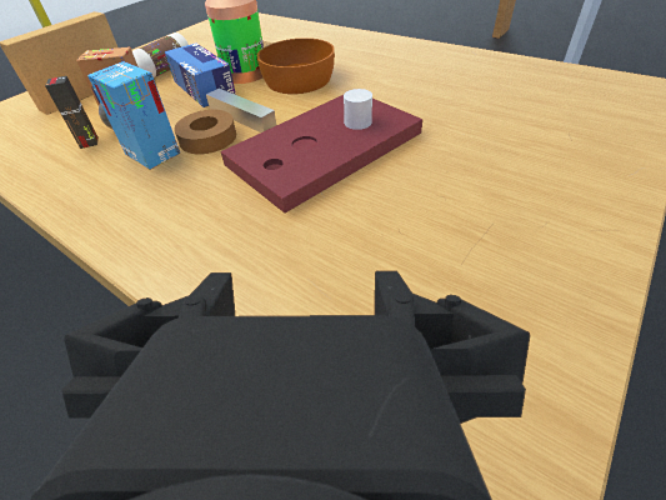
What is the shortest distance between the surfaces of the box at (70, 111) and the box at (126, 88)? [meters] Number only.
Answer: 0.05
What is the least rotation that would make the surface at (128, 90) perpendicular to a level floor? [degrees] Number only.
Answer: 1
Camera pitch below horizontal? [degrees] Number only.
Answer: 47
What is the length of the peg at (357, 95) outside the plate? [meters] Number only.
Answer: 0.03
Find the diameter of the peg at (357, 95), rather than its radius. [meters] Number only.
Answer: 0.03
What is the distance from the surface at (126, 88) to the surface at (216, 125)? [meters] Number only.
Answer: 0.10
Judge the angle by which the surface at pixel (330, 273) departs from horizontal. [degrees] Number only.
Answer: 0
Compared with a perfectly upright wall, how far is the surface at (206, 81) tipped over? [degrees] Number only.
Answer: 0
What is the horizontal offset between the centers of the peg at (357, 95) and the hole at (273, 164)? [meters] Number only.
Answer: 0.11
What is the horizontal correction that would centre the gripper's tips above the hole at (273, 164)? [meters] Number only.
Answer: 0.23
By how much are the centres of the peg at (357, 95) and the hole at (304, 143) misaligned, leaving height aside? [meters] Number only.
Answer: 0.07
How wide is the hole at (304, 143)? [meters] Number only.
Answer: 0.03
